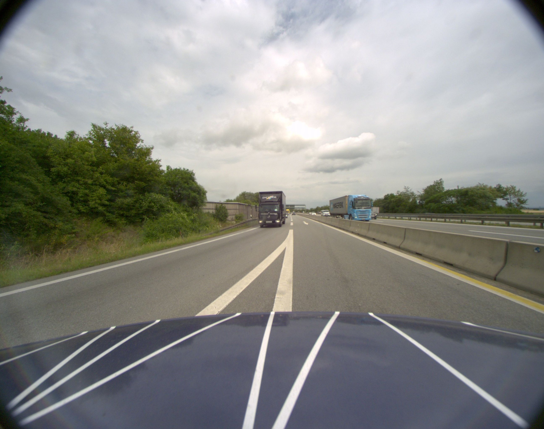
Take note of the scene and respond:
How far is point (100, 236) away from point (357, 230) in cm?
1517

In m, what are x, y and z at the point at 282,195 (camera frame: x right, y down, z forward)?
(1.00, -2.33, 20.95)

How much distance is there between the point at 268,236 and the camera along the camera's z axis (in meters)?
13.1

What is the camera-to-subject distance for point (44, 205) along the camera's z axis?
9.02 meters

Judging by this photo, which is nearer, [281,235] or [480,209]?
[281,235]

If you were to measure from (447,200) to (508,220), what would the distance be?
4853 centimetres

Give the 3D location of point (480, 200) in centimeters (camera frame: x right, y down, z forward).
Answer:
(4989, -381, 4583)

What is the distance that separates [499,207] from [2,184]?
75526 millimetres

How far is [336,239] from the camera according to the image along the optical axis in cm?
1118

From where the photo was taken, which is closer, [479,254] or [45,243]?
[479,254]

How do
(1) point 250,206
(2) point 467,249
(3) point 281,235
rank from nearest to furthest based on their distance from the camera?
(2) point 467,249 → (3) point 281,235 → (1) point 250,206

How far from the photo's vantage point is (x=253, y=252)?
26.2 feet

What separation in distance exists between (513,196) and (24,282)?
255 ft

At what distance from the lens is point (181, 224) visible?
14.4 m

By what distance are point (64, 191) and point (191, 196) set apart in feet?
26.0

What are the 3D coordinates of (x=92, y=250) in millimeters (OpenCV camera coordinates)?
(-9168, 1700, 9718)

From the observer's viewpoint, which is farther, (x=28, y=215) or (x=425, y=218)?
(x=425, y=218)

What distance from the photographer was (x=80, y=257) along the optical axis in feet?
27.4

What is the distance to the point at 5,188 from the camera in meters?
7.45

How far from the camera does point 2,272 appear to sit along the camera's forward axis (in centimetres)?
637

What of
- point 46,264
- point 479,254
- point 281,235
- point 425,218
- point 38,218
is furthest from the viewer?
point 425,218

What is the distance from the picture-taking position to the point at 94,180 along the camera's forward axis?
11.5 meters

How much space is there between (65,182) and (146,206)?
159 inches
